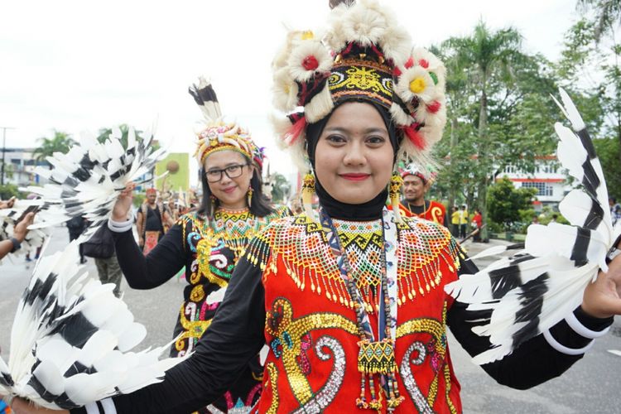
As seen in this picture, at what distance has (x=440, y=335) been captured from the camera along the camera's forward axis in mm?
1445

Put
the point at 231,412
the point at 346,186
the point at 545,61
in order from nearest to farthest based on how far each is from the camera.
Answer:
the point at 346,186, the point at 231,412, the point at 545,61

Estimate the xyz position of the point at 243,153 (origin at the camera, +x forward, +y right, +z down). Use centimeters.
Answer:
(329, -45, -36)

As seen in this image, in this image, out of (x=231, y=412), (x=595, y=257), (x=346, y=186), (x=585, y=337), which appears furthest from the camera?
(x=231, y=412)

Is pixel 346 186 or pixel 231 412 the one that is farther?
pixel 231 412

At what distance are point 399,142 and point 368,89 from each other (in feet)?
0.88

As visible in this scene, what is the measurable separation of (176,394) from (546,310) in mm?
989

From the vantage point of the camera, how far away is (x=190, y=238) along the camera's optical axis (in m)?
2.96

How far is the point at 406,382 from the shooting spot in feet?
4.48

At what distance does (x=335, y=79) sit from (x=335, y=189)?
355 millimetres

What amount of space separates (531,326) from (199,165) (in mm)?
2672

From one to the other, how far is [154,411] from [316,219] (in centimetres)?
75

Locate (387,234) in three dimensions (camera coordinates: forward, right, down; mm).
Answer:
(1587, 248, 90)

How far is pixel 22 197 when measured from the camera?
1460 inches

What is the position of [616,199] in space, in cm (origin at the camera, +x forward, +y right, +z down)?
(1884, 1177, -27)

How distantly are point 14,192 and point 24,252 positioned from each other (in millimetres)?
43476

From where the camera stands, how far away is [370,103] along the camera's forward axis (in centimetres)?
154

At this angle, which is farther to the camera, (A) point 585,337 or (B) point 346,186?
(B) point 346,186

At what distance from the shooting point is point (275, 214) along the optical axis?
3277 millimetres

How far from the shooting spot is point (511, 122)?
65.7ft

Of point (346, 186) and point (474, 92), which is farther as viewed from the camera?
point (474, 92)

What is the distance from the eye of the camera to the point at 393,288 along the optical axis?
148cm

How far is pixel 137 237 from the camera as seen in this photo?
35.6 feet
